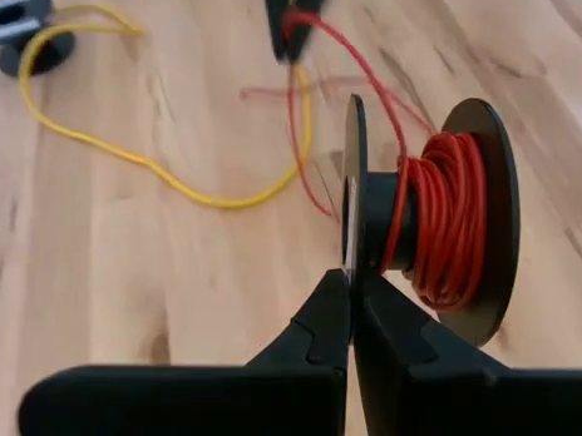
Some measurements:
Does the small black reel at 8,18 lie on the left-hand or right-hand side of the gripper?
left
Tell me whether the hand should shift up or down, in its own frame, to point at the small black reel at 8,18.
up
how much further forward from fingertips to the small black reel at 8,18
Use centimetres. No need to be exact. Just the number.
27
